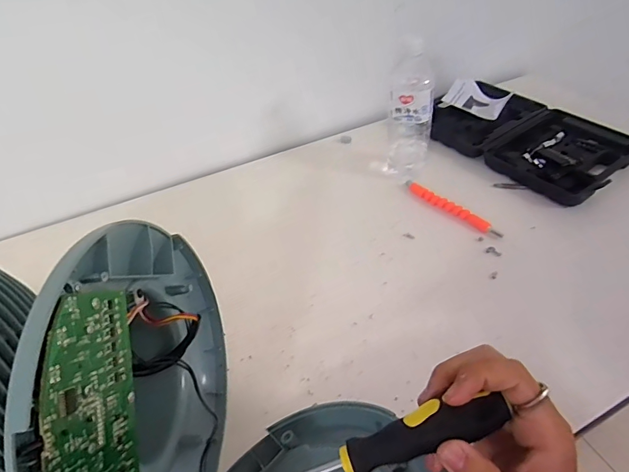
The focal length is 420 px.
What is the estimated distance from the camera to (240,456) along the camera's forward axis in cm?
39.5

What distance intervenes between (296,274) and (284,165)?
0.215m

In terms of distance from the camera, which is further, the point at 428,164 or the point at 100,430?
the point at 428,164

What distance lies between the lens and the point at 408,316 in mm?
500

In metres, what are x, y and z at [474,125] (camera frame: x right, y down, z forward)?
(0.279, -0.191, 0.723)

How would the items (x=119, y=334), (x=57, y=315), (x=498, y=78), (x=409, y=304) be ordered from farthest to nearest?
(x=498, y=78) > (x=409, y=304) > (x=119, y=334) > (x=57, y=315)

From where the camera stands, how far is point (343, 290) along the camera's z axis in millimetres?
529

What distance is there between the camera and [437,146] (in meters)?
0.712

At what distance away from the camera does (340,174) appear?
0.683 metres

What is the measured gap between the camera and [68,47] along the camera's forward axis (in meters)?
0.833

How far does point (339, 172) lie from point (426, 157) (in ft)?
0.456

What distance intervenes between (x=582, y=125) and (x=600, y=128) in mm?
26

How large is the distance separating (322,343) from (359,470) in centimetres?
22.8

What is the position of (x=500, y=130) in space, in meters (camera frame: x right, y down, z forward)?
(0.314, -0.178, 0.697)

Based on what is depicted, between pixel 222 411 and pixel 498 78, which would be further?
pixel 498 78

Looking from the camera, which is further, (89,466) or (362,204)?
(362,204)

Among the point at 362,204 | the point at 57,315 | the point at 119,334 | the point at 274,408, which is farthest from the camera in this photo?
the point at 362,204

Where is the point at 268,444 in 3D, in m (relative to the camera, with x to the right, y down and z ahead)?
(-0.041, 0.191, 0.390)

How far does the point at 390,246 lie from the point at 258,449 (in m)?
0.302

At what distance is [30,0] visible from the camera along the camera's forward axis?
79.9 centimetres

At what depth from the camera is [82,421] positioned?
24.5cm

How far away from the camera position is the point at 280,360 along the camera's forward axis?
1.533 ft

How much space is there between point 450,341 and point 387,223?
20.2 cm
